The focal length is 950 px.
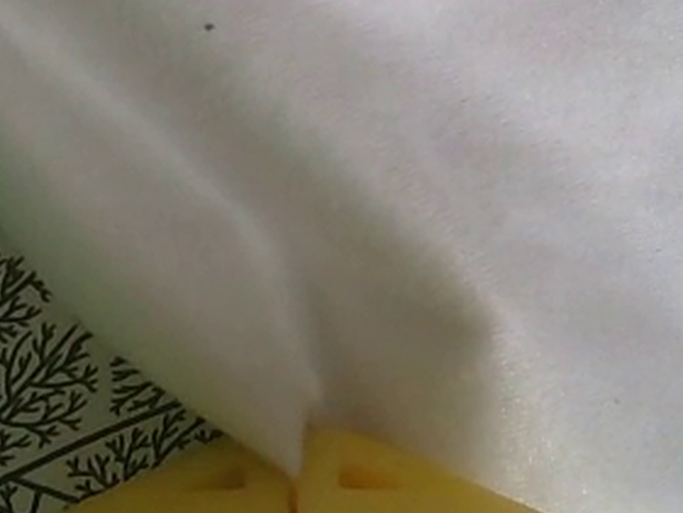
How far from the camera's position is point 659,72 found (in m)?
0.10

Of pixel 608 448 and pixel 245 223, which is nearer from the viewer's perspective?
pixel 245 223

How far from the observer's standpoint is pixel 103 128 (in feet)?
0.27

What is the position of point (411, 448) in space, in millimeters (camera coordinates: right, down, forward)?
(7, 19, 98)

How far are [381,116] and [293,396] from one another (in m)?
0.03

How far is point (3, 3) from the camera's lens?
0.08 meters

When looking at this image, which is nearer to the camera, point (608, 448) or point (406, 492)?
point (406, 492)

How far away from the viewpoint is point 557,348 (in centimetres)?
10.4

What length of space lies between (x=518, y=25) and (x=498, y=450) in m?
0.04

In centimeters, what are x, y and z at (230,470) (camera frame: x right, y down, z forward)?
(-1.0, 1.8, 8.5)

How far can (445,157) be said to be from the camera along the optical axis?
0.10m

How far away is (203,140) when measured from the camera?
0.09 metres

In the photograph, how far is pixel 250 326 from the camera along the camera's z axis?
0.09 m

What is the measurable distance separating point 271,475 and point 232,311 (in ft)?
0.05

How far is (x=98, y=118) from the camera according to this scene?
0.271 ft

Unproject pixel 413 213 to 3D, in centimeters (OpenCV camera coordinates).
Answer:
(0.7, -0.4, 9.3)

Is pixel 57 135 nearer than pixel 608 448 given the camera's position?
Yes

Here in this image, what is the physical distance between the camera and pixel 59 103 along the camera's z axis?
0.08 metres

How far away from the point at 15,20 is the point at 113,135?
0.01 meters
